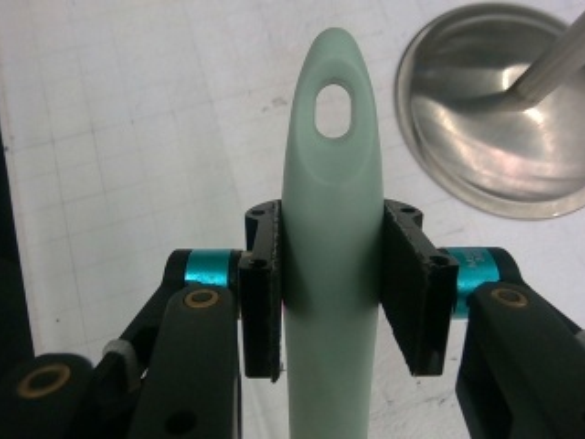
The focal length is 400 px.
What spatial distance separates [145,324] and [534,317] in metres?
0.06

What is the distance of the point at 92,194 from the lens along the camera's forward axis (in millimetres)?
221

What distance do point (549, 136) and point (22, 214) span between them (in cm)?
30.5

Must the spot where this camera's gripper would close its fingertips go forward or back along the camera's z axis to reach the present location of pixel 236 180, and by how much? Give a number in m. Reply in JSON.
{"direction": "forward", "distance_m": 0.113}

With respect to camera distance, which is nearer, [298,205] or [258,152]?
[298,205]

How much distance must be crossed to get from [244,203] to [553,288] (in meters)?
0.18

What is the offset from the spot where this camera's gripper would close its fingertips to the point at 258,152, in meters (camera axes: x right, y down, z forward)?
(-0.027, -0.045, 0.117)

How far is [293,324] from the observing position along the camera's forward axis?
0.10 meters

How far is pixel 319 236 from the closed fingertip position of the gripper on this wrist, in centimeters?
2.4

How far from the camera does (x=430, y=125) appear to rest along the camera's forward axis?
236mm

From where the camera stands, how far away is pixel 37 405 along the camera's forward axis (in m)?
0.05

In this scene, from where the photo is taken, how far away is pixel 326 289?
0.295ft

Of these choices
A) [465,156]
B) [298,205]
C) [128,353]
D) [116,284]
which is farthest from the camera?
[465,156]

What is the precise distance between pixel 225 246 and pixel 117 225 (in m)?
0.06

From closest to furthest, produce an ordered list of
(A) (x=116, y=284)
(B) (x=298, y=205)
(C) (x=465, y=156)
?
(B) (x=298, y=205) < (A) (x=116, y=284) < (C) (x=465, y=156)

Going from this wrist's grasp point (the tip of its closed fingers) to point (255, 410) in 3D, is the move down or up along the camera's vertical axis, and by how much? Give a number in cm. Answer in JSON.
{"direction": "down", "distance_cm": 8.8}

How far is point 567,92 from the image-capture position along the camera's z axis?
24.1 centimetres

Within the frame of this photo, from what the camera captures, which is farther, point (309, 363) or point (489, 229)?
point (489, 229)

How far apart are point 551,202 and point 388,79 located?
0.392 ft

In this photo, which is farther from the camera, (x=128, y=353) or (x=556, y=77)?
(x=556, y=77)

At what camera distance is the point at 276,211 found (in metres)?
0.10

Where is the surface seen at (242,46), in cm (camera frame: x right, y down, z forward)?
(-3.1, -10.8, 24.7)

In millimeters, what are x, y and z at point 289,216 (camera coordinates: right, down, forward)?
(-1, -1, 92)

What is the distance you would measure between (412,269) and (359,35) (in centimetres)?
21.6

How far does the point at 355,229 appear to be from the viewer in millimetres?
88

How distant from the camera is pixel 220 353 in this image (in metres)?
0.05

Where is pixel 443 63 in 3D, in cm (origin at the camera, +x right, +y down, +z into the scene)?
(9.3, -9.6, 24.4)
